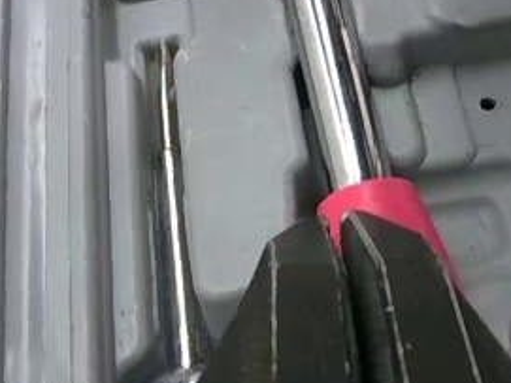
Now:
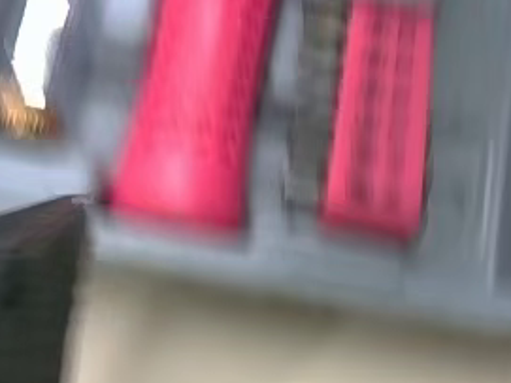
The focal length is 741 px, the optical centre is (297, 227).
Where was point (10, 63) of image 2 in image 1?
out of view
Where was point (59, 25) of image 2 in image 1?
out of view
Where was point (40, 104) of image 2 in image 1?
out of view
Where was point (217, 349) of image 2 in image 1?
out of view
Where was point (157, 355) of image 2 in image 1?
out of view
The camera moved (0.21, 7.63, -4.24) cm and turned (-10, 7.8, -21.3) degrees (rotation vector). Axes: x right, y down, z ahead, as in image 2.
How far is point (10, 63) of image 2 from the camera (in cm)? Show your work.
Match in image 1: out of view, so can't triangulate
Depth by eye ~ 13.1 cm
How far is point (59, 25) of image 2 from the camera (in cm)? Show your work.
Match in image 1: out of view, so can't triangulate
Depth by eye ~ 13.2 cm
